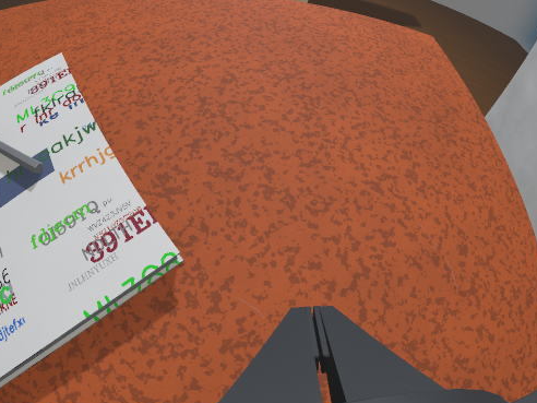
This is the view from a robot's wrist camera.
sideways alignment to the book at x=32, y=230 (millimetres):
left 120
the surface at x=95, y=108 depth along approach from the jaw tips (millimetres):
71
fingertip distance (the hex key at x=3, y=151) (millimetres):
173
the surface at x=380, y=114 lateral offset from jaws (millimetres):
right 57
